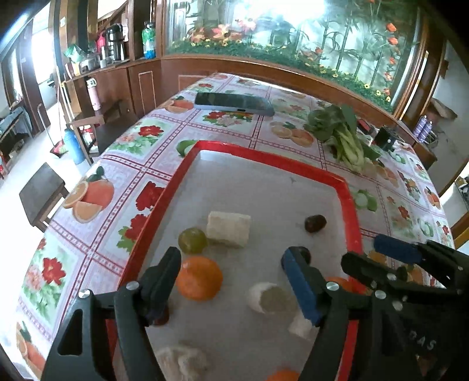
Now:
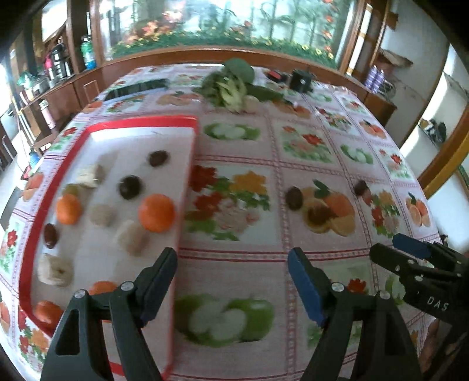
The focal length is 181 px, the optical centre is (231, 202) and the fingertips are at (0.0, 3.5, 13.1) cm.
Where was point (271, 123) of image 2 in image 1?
[380, 192]
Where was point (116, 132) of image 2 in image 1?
[240, 161]
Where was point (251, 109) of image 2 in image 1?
[366, 173]
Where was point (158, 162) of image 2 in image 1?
[316, 228]
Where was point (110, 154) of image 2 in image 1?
[238, 193]
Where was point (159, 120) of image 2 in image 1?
[303, 168]
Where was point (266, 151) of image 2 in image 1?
[383, 226]
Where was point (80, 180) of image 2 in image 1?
[216, 235]
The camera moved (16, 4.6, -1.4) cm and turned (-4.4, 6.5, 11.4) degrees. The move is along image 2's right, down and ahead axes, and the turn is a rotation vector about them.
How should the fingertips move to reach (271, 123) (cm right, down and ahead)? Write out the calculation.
Same point in image 1: (380, 192)
Lens distortion: too large to triangulate
Depth ~ 28.3 cm
Right of the camera ~ 6.8 cm
Down from the camera ~ -13.4 cm
Offset = (right, down, depth) - fingertips = (6.8, -13.4, 28.3) - (0.0, 3.5, 13.1) = (6.8, -16.9, 15.2) cm
If I closed now, would that point be between the fingertips? no
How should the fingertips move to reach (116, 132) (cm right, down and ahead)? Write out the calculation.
Same point in image 1: (240, 161)
Lens distortion: too large to triangulate
Depth ~ 23.0 cm
Right of the camera ~ -18.5 cm
Down from the camera ~ -11.1 cm
Offset = (right, down, depth) - fingertips = (-18.5, -11.1, 23.0) - (0.0, 3.5, 13.1) = (-18.5, -14.6, 9.9) cm
If I closed now, would that point be between the fingertips? no
